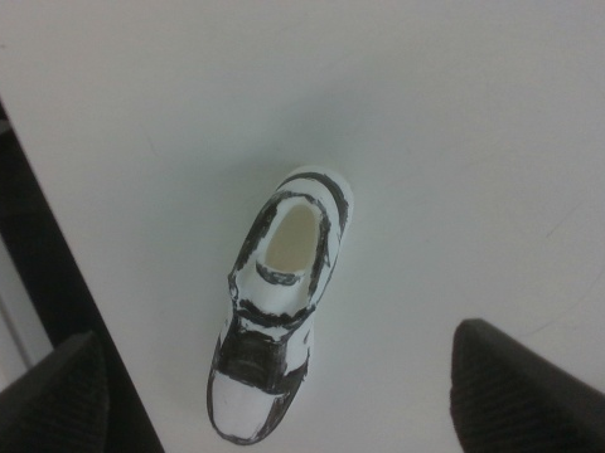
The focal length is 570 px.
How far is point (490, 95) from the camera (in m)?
0.306
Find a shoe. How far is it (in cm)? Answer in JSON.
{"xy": [276, 302], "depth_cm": 26.9}
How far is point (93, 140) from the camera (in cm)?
36.8
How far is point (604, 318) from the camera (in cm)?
29.8
